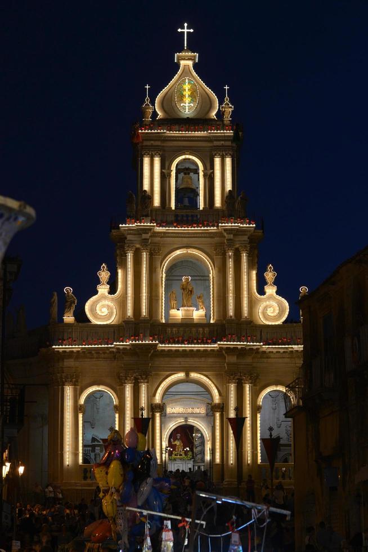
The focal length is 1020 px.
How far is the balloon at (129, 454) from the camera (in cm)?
2228.1
